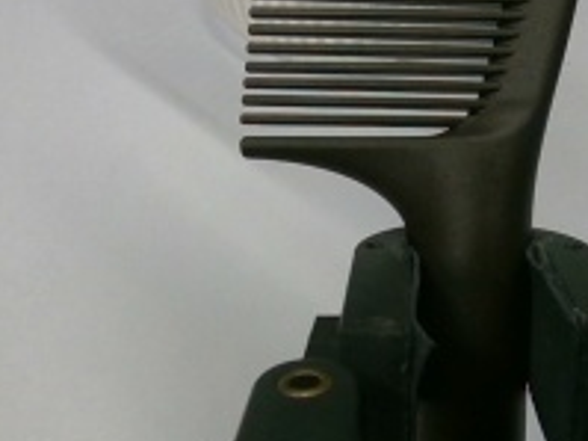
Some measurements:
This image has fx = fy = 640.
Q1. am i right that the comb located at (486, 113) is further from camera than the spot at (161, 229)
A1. no

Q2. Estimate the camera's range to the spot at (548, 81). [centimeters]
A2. 7.6 centimeters

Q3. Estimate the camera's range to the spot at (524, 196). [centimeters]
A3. 7.8 centimeters

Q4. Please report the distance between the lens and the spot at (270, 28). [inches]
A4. 3.2 inches

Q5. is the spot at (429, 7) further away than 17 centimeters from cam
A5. no

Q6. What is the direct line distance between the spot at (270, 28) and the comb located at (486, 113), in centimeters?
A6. 2.8 centimeters

